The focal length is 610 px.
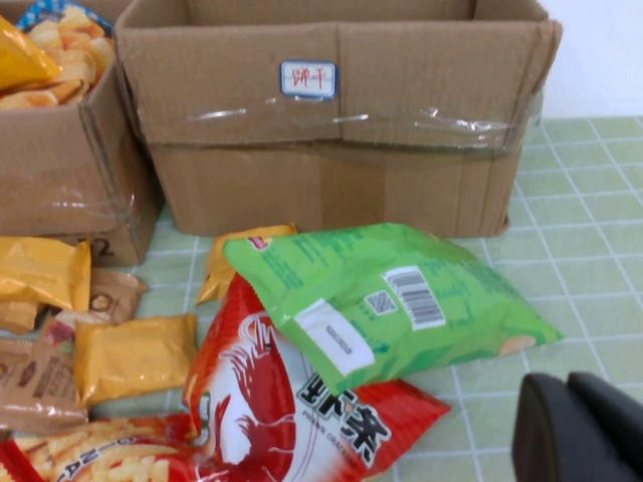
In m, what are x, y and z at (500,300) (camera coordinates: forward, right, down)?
(0.379, 0.113, 0.029)

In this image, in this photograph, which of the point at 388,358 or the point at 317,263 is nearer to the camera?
the point at 388,358

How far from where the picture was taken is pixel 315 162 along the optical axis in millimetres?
453

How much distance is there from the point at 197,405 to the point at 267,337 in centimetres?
5.4

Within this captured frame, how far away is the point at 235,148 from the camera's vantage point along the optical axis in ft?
1.472

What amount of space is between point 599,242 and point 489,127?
6.06 inches

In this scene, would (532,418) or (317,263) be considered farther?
(317,263)

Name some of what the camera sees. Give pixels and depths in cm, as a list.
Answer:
- green bag (382, 302): 32.4 cm

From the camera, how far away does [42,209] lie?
1.471ft

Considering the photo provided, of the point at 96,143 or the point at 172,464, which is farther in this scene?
the point at 96,143

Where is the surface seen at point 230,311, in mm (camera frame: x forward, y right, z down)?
(367, -53, 35)

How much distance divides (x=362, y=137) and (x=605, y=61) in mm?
312

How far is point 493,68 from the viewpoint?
0.385 metres

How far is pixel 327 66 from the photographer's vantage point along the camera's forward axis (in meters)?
0.390

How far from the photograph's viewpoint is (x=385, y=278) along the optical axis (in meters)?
0.339

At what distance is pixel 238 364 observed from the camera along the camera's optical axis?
330 millimetres

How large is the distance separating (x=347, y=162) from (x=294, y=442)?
0.222 meters

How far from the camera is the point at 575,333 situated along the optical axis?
1.398 ft
